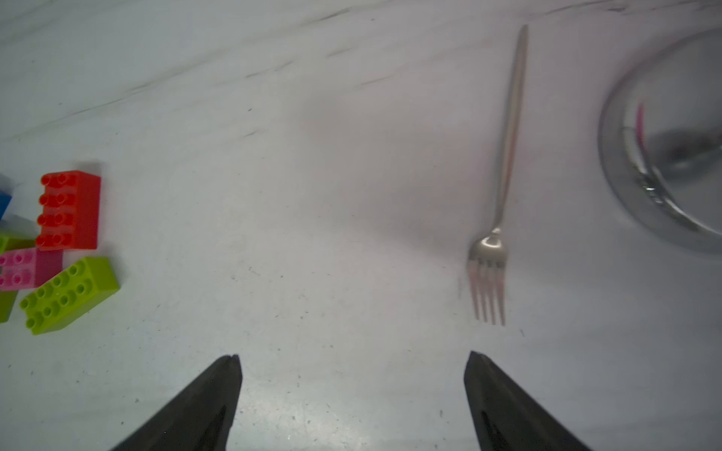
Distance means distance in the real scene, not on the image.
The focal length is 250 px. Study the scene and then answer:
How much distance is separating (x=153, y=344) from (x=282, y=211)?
0.151 metres

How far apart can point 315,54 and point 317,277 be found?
0.186m

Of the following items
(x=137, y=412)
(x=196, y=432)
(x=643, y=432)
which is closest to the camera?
(x=196, y=432)

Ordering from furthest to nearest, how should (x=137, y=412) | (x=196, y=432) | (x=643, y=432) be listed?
(x=137, y=412) > (x=643, y=432) > (x=196, y=432)

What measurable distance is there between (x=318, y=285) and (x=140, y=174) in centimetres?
19.2

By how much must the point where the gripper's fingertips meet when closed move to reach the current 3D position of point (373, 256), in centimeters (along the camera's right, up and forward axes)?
(1.7, 2.7, 10.9)

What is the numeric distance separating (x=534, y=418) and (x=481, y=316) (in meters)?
0.139

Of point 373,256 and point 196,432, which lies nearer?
point 196,432

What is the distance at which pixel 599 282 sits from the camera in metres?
0.186

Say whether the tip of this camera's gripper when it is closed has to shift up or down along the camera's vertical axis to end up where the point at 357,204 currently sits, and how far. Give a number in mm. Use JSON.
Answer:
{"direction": "up", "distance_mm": 67}

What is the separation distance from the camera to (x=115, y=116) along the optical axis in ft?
0.798

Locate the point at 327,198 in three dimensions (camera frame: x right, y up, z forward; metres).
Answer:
(-0.020, 0.021, 0.213)

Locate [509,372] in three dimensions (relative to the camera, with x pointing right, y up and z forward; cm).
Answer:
(11.6, -10.0, 18.5)

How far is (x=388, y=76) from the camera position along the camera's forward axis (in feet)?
0.724

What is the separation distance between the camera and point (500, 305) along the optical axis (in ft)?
0.626

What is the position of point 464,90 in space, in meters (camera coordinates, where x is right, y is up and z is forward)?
(0.096, 0.106, 0.213)

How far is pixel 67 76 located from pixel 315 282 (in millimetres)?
320

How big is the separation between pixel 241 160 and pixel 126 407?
8.44 inches

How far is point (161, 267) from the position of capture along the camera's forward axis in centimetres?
22.1

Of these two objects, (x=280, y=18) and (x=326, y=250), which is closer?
(x=326, y=250)

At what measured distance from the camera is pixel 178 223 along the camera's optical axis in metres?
0.224

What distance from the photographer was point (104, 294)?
0.213 meters

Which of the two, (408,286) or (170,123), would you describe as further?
(170,123)

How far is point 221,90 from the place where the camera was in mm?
235

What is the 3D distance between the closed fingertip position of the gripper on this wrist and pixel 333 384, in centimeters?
12.0

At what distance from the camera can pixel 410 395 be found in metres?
0.190

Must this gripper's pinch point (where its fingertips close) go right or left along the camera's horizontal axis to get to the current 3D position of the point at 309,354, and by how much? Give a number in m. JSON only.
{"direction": "left", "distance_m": 0.034}
